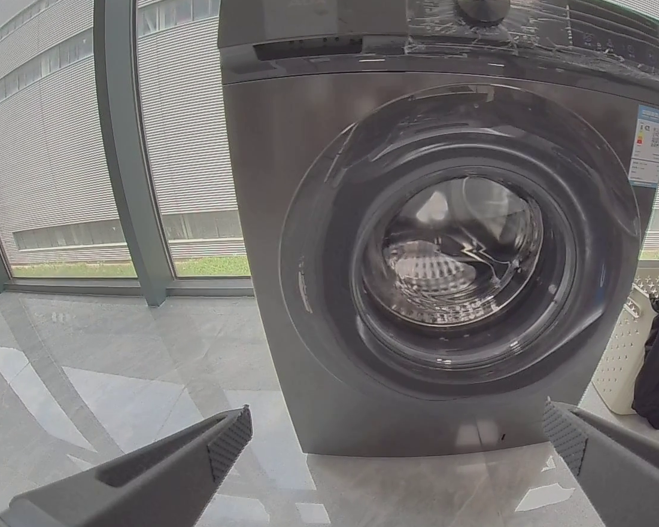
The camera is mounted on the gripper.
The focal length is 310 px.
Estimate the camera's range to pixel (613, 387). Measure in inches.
It's roughly 21.7 inches from the lens.
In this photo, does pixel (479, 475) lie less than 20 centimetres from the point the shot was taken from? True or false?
False
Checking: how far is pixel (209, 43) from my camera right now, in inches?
Roughly 38.0 inches from the viewpoint.
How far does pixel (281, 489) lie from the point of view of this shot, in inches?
Around 22.8 inches.
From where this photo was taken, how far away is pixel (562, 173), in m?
Looks like 0.282 metres.
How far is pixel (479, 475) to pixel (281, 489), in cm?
It comes to 41.9 centimetres.
